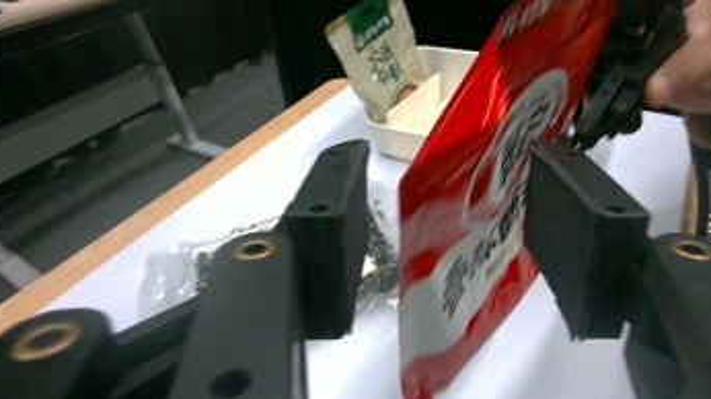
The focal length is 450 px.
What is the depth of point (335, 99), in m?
0.708
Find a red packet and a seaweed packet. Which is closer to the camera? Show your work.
Red packet: at (467, 266), depth ≈ 21.6 cm
Seaweed packet: at (370, 33), depth ≈ 51.2 cm
Comparison: 21.6 < 51.2
Closer to the camera: red packet
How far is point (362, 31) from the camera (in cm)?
50.0
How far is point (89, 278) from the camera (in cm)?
43.7
